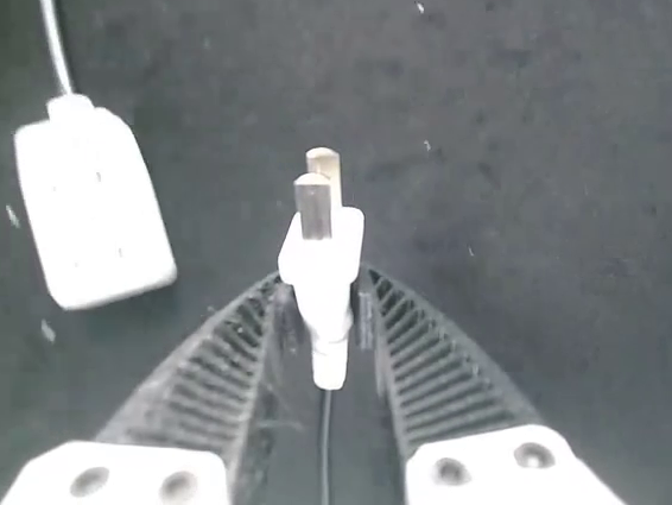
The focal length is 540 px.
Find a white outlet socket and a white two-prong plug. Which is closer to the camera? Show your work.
White outlet socket: at (93, 214), depth ~ 15.0 cm
White two-prong plug: at (322, 248), depth ~ 11.3 cm
Comparison: 11.3 < 15.0
Closer to the camera: white two-prong plug
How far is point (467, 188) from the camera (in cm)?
18.0
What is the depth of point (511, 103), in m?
0.184
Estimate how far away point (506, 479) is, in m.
0.072
